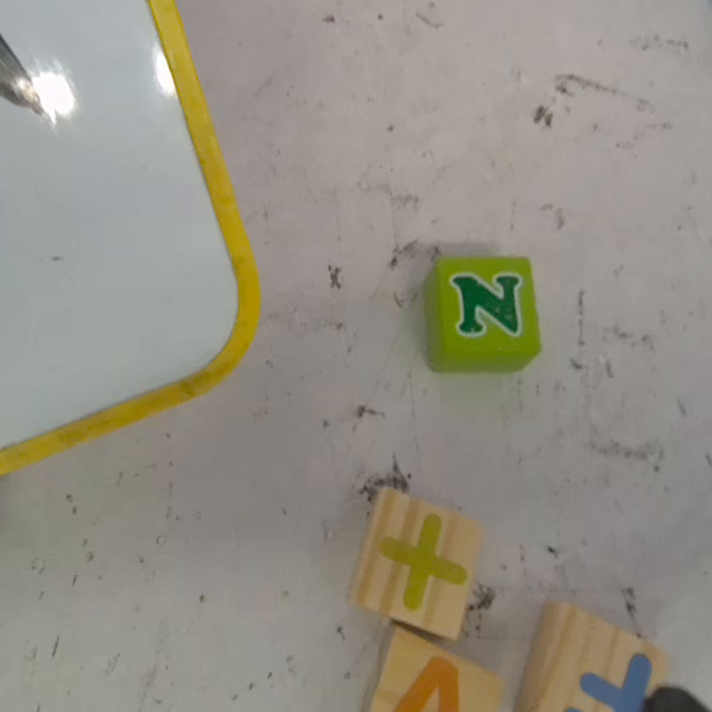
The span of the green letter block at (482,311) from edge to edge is 3.2 centimeters.
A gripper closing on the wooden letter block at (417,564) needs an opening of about 3.0 centimeters.
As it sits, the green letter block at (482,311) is 2.0 centimeters tall.
